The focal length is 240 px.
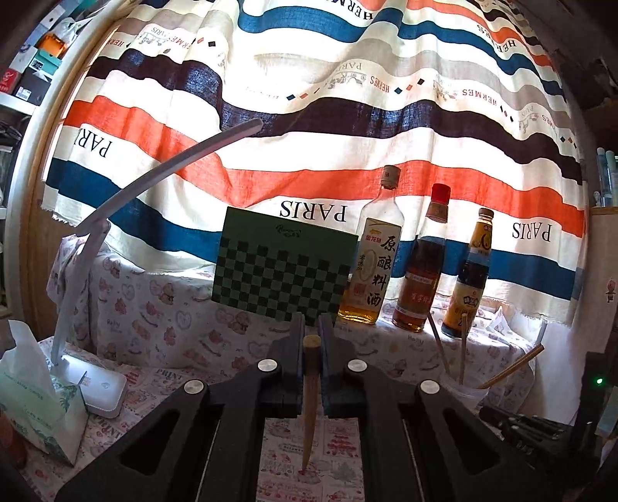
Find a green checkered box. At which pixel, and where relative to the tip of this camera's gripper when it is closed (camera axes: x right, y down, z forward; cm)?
(284,267), offset (-2.9, -2.3, 16.8)

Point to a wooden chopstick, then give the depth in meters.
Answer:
(310,402), 0.103 meters

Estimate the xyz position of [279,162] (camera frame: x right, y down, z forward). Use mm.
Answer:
(-43, -147, 344)

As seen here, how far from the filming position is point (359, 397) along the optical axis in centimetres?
6.5

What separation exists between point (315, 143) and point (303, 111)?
0.195 feet

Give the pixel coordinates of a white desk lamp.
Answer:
[93, 379]

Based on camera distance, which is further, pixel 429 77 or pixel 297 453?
pixel 429 77

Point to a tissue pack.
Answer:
[35,402]

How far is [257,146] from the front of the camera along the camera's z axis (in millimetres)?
345

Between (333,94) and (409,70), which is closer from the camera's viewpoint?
(333,94)

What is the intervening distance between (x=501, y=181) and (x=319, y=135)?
1.238 ft

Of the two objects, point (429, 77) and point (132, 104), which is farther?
point (429, 77)

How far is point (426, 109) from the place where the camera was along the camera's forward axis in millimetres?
336

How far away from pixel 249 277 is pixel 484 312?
0.561 meters

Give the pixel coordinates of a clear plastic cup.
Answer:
[466, 390]

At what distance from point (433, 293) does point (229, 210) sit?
0.341 m

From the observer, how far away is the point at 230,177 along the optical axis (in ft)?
1.185

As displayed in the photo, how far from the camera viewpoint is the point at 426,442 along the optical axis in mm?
43

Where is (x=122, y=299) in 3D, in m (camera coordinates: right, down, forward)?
(-0.342, 0.077, 0.337)

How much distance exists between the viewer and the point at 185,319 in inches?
13.02

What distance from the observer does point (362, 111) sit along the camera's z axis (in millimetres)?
346

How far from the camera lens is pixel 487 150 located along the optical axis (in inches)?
12.85
